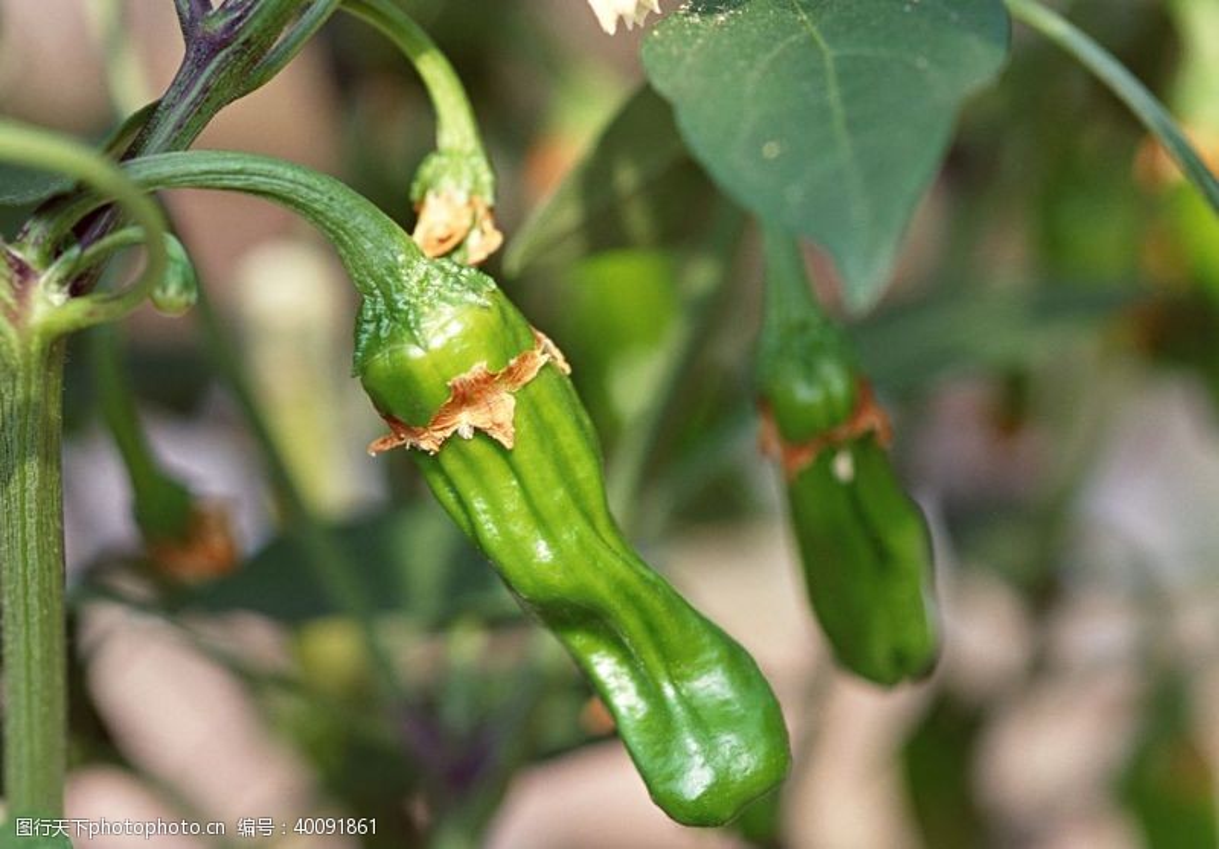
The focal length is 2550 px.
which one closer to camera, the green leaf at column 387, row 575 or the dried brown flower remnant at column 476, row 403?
That's the dried brown flower remnant.
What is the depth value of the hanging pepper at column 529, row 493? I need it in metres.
Roughly 0.255 metres.
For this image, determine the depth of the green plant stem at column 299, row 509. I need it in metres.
0.331 metres or so.
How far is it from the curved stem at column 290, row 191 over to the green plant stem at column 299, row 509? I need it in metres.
Around 0.098 metres, point to point.
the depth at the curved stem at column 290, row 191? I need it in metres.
Roughly 0.240 metres from the viewpoint.
